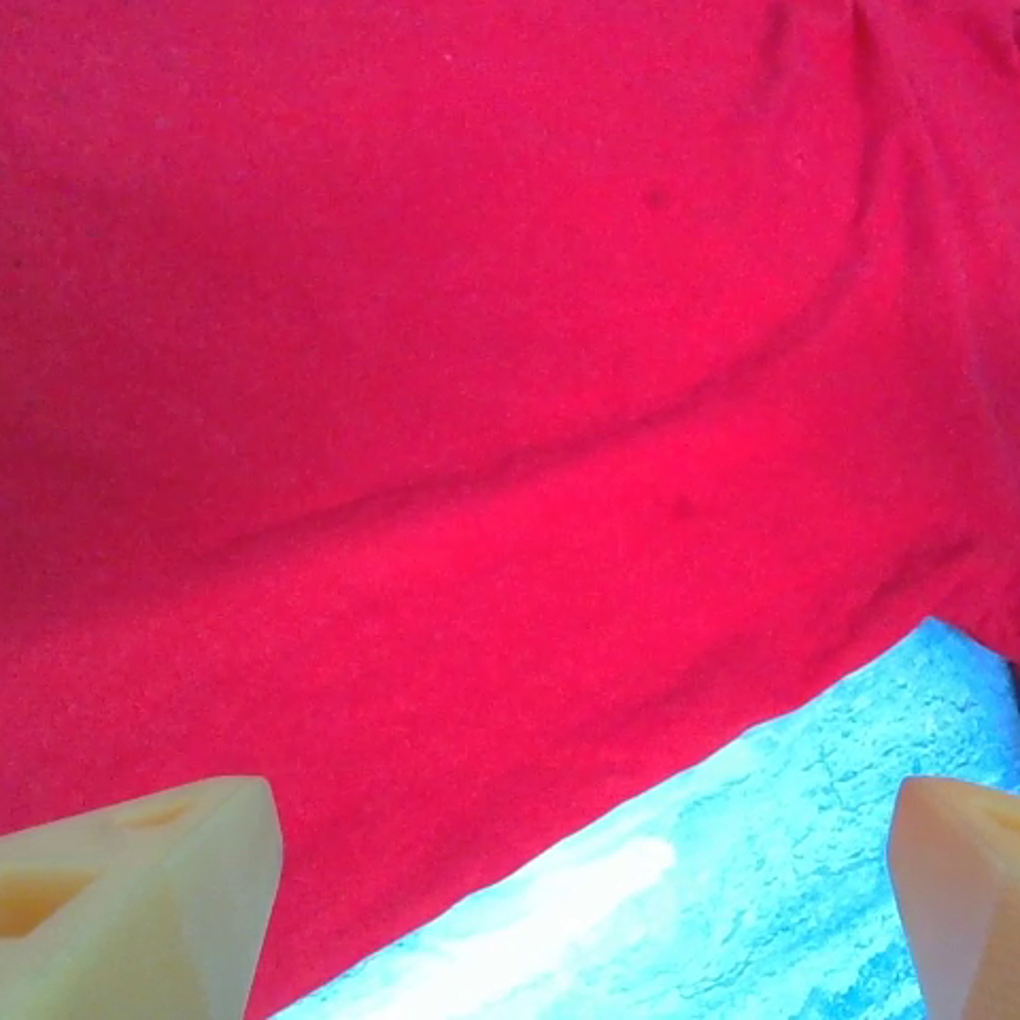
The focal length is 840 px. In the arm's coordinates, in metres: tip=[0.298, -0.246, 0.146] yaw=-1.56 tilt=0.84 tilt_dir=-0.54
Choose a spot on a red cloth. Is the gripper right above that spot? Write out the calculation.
Red cloth: pixel (426, 415)
Going straight down, the gripper lands at: (319, 765)
Gap right in the picture: about 0.022 m
Gap up in the picture: about 0.093 m
Picture right, in the arm's axes = (cos(yaw), sin(yaw)) = (cos(-1.56), sin(-1.56)) = (0.011, -1.000)
Picture up, in the arm's axes = (-sin(yaw), cos(yaw)) = (1.000, 0.011)
Move = gap right * picture right + gap up * picture up = 0.022 * (0.011, -1.000) + 0.093 * (1.000, 0.011) = (0.093, -0.021) m
Target = tip + move = (0.298, -0.246) + (0.093, -0.021) = (0.391, -0.267) m
Length of the move = sqrt(0.093^2 + (-0.021)^2) = 0.095 m
Lined up (within 0.02 m)? 0.095 >= 0.02, so no
